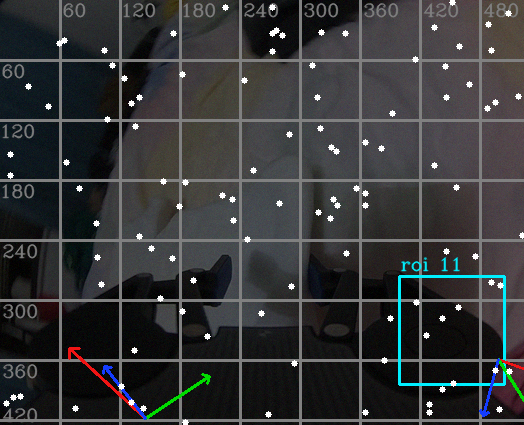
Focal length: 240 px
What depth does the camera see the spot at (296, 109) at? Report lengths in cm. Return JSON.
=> {"answer_cm": 25.2}
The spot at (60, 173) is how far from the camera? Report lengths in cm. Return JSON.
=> {"answer_cm": 122.6}
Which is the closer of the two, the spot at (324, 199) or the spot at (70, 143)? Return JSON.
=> {"answer": "spot at (324, 199)"}
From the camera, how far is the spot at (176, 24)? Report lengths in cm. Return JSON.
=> {"answer_cm": 65.4}
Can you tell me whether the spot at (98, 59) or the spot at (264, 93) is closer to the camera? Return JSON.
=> {"answer": "spot at (264, 93)"}
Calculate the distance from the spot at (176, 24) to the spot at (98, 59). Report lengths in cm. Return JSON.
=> {"answer_cm": 137.6}
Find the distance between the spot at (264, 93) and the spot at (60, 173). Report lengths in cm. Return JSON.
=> {"answer_cm": 169.2}
